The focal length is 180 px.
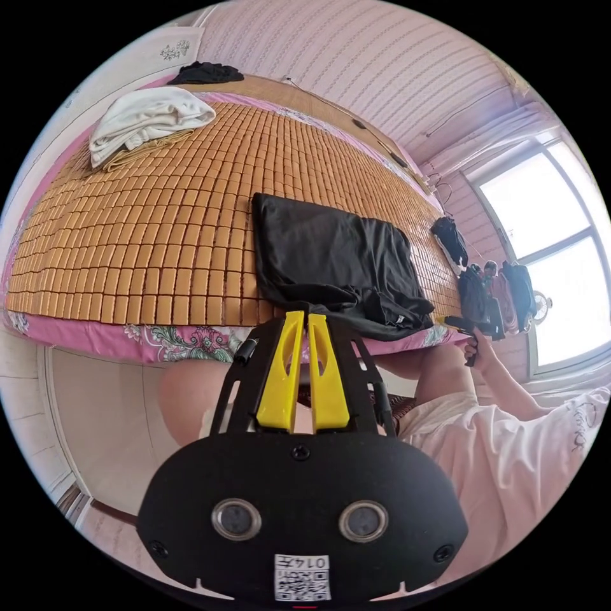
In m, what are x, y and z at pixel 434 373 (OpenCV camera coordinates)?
(0.455, 0.219, 0.524)

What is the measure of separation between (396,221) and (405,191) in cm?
45.9

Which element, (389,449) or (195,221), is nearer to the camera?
(389,449)

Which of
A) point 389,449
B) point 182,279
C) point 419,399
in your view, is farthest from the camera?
point 419,399

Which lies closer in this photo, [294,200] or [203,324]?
[203,324]

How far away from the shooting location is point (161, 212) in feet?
0.763

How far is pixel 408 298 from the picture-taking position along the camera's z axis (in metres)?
0.473

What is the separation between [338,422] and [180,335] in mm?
262

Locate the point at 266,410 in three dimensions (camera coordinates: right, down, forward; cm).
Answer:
(-1.6, 3.9, 6.3)

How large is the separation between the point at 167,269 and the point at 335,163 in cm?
66.9

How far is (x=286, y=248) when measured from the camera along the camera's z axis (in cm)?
33.2

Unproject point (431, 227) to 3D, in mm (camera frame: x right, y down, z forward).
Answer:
(735, -498, 841)

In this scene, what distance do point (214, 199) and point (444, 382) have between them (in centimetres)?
80.1

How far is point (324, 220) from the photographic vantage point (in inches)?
15.82

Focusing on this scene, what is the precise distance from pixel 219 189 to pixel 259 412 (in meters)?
0.407

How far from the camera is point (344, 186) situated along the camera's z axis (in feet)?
1.681

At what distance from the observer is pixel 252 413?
61 mm

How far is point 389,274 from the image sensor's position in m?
0.479

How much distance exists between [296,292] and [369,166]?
0.833 m

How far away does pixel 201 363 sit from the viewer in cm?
24.1

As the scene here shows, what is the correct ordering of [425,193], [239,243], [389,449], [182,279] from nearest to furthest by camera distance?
[389,449], [182,279], [239,243], [425,193]

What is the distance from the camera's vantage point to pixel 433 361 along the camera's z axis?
1.874ft

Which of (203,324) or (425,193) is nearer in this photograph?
(203,324)
